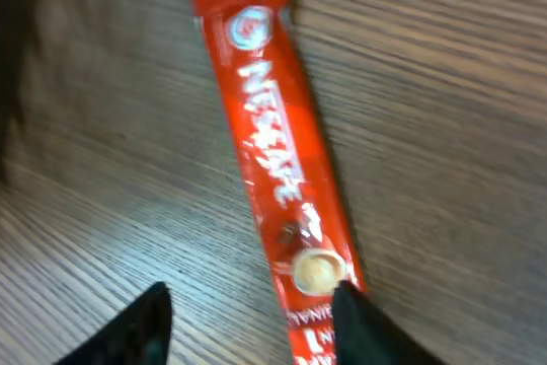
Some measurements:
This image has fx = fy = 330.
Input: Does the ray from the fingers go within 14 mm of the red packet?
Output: nope
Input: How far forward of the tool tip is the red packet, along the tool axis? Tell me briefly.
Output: About 30 mm, forward only.
